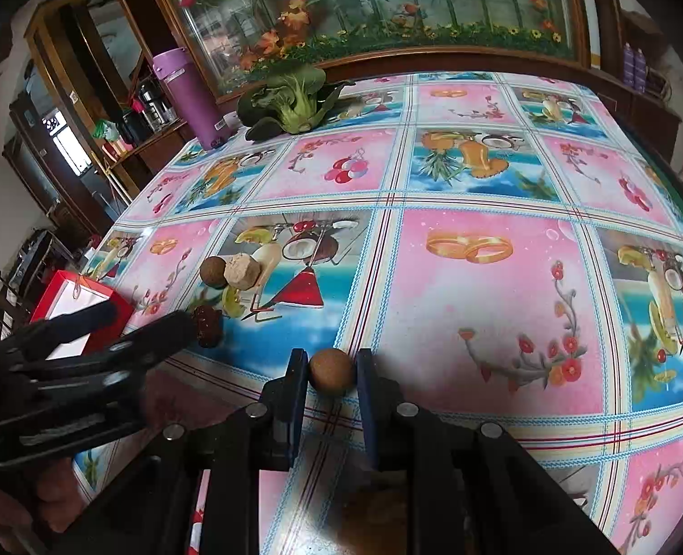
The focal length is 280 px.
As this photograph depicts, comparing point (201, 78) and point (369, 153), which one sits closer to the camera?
point (369, 153)

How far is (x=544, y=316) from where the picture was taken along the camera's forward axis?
0.115 m

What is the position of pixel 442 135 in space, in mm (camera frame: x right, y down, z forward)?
(104, -145, 245)

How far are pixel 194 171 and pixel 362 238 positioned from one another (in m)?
0.350

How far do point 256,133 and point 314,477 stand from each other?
394mm

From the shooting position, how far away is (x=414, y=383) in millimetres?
116

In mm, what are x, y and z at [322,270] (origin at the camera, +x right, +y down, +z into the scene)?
(-11, -4, 171)

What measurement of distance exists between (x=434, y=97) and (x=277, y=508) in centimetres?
44.4

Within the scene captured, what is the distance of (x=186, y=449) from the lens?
0.189 ft

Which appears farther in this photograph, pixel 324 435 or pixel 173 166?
pixel 173 166

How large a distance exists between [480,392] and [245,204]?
244 mm

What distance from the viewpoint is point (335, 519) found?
0.084 meters

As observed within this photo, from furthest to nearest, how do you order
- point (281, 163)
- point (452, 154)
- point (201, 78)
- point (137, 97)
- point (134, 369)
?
point (137, 97) > point (201, 78) > point (281, 163) > point (452, 154) > point (134, 369)

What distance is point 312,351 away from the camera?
0.457 feet

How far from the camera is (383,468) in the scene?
64 millimetres

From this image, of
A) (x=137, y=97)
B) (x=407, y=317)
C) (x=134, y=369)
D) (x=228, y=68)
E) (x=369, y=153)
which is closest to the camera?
(x=134, y=369)

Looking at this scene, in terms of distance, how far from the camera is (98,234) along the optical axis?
8.061 feet

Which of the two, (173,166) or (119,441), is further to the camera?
(173,166)

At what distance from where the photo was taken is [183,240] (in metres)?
0.246

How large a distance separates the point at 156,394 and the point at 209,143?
443 millimetres

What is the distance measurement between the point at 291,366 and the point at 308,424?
1.35 inches

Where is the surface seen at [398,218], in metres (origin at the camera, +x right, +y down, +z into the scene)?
(0.038, -0.040, 0.182)

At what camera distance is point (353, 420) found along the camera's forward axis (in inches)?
4.40
